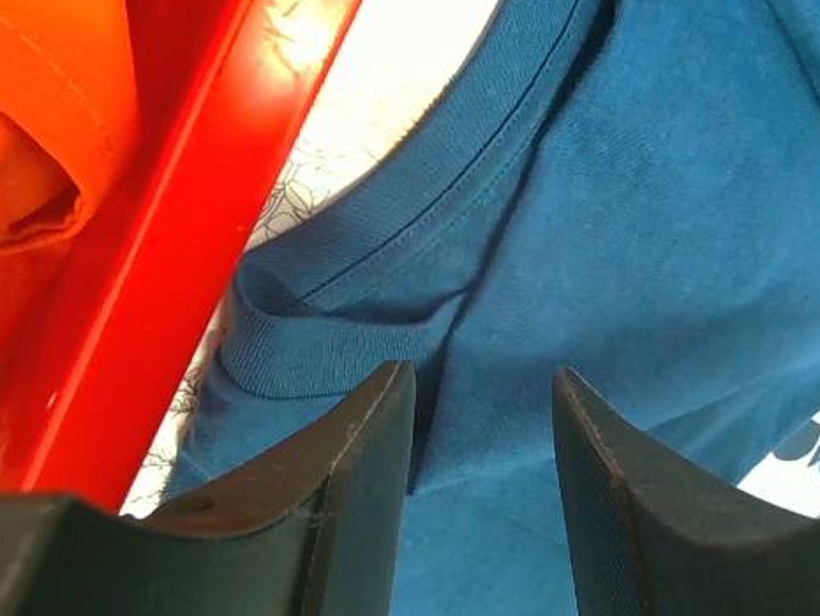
(1) How much more must the gripper move forward for its fingers to be level with the navy cloth located at (711, 179)? [centimetres]
Solution: approx. 8.1 centimetres
(2) How far away is the red tray located at (244, 7) from the hand's fingertips? [centimetres]
Solution: approx. 9.1 centimetres
(3) How far must the arm move sideways so the gripper is aligned with the navy cloth located at (711, 179)? [centimetres]
Solution: right 7.1 centimetres
